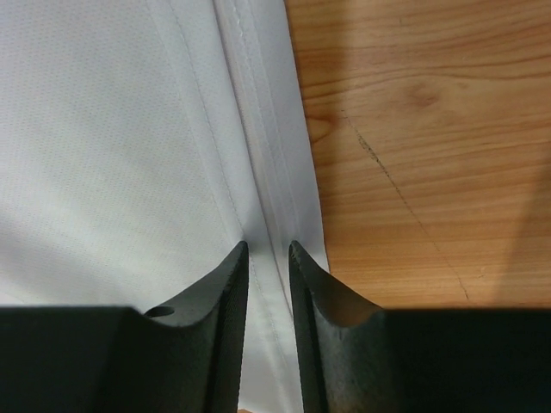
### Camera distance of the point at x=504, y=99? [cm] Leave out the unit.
10.8

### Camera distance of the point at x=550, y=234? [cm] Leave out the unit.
14.0

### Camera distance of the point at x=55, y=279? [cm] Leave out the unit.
17.0

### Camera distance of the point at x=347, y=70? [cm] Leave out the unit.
10.6

